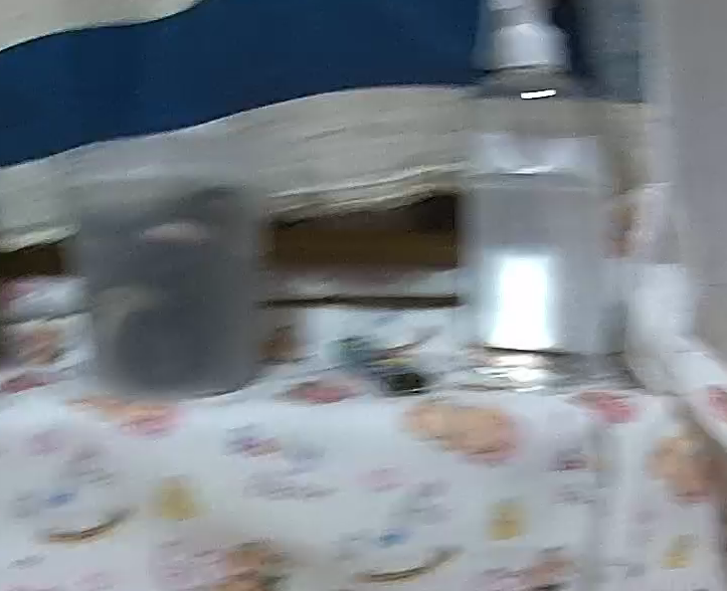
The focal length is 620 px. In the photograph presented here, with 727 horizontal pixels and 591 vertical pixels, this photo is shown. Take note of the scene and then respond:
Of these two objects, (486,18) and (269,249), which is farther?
(269,249)

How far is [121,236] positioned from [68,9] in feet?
0.480

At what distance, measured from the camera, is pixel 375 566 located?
223mm

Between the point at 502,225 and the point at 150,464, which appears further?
the point at 502,225

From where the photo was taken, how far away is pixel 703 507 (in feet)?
0.824

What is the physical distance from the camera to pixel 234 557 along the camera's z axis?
0.222m

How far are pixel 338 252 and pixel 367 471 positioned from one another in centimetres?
17.4

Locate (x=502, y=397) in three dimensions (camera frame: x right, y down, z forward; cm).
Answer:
(5.7, 3.9, 24.3)

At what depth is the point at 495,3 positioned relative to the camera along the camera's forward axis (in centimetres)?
29.1

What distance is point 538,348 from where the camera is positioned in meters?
0.288

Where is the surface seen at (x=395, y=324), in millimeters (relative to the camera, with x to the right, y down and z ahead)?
(17, 15, 334)

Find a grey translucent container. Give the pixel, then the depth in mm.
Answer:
(172, 289), 231 mm

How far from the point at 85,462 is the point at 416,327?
18.9cm

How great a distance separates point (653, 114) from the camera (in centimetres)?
26.9

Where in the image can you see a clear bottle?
[535,188]

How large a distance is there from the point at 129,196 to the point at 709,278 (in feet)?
1.013

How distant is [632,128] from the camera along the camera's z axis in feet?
0.890

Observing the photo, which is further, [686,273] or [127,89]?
[127,89]

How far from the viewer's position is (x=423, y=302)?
34.9 centimetres
